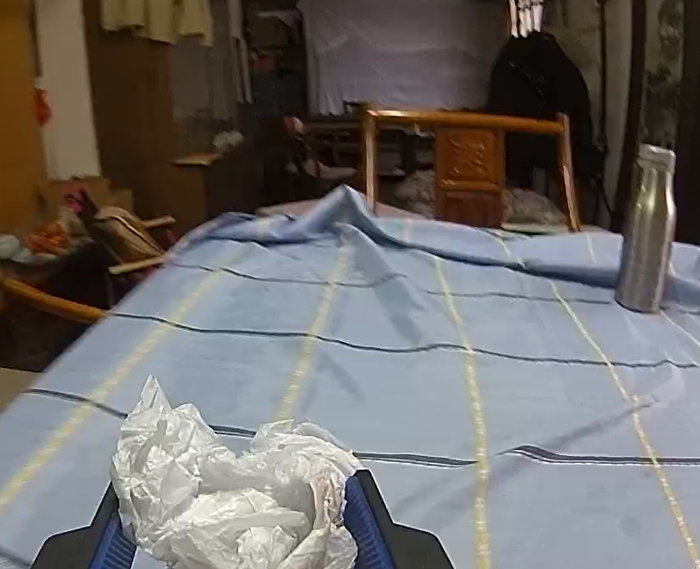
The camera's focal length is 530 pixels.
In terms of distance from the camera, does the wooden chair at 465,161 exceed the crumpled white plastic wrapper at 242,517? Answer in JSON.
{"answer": true}
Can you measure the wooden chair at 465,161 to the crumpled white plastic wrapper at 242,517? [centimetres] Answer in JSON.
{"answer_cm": 134.8}
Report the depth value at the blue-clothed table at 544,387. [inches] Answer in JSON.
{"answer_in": 18.0}
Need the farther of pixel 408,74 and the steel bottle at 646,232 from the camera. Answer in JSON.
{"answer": "pixel 408,74"}
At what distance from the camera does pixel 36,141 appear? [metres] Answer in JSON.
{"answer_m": 2.238}
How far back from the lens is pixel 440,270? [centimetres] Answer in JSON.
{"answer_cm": 73.9}
